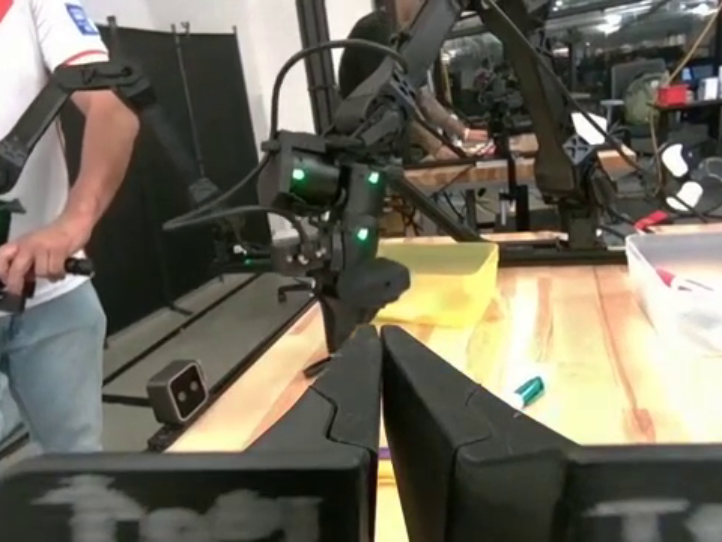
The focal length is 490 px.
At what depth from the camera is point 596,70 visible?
3614mm

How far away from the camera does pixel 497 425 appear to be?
6.4 centimetres

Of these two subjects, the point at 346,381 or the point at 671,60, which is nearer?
the point at 346,381

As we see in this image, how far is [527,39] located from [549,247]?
0.31m

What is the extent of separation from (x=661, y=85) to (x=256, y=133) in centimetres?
289.2

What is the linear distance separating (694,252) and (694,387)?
10.50 inches

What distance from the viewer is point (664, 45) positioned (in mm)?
3516

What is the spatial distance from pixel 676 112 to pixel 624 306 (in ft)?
12.15

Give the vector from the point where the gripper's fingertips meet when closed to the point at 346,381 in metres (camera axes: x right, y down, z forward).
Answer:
(-0.009, -0.001, -0.032)

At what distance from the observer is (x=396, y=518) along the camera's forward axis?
12.95 inches

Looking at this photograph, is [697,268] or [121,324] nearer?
[697,268]

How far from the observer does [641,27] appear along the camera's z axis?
350.3cm

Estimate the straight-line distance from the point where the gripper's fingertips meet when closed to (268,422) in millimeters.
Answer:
365

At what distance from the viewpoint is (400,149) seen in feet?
1.63

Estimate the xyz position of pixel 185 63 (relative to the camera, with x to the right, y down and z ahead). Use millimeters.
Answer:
(-1089, -1281, 2981)

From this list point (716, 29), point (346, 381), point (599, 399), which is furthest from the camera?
point (716, 29)

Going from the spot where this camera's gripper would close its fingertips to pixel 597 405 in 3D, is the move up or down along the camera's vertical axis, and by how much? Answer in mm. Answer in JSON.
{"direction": "down", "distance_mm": 92}

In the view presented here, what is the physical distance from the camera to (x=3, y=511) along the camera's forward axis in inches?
1.31

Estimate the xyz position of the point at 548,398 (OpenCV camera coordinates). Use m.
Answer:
(0.161, 0.110, 0.428)

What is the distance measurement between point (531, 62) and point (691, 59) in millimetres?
3833

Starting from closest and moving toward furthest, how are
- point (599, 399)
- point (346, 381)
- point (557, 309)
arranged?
point (346, 381), point (599, 399), point (557, 309)

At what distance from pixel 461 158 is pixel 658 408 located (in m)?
1.52

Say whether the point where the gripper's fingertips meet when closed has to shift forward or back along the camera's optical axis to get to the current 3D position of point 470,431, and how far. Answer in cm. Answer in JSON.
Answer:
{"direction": "back", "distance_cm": 4.6}

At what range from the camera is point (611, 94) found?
3.64 meters

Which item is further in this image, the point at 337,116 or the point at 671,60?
the point at 671,60

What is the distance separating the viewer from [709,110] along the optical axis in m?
3.53

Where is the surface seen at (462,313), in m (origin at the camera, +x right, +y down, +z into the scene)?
(0.115, 0.049, 0.567)
